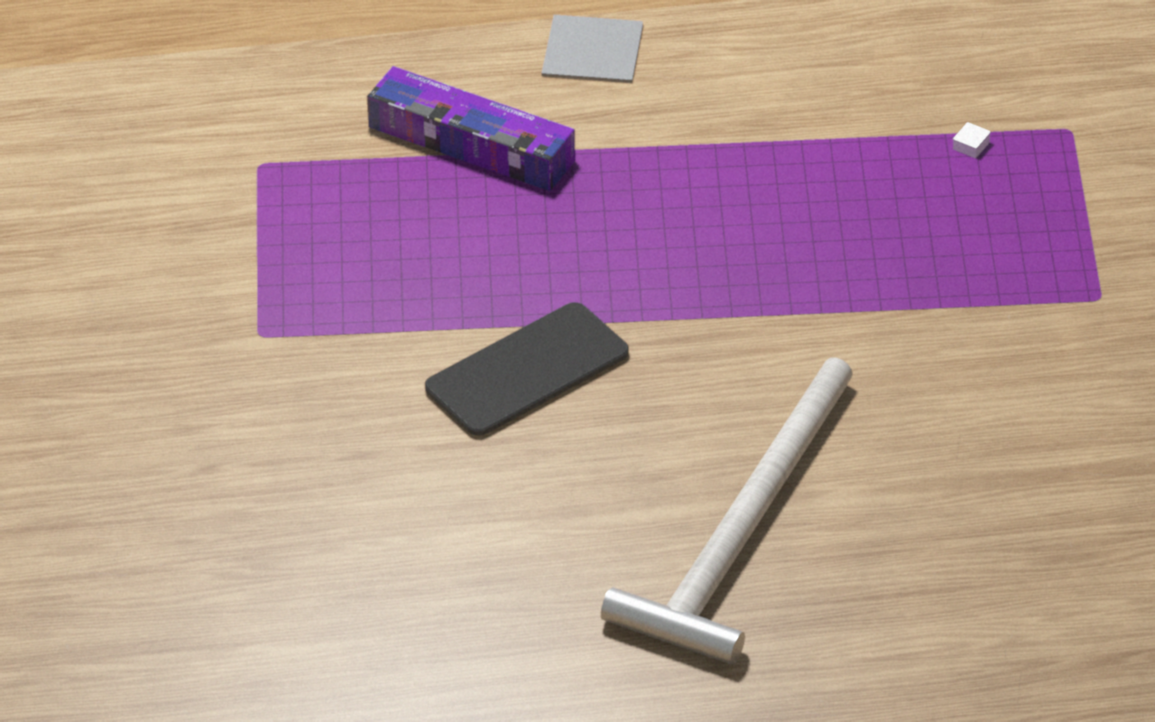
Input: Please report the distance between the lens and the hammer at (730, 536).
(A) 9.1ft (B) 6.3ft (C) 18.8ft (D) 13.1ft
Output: D
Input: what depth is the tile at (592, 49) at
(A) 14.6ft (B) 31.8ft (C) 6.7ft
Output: A
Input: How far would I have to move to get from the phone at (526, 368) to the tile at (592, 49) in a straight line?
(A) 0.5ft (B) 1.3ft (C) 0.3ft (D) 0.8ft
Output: B
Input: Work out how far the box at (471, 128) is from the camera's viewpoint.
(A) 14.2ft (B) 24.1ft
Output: A
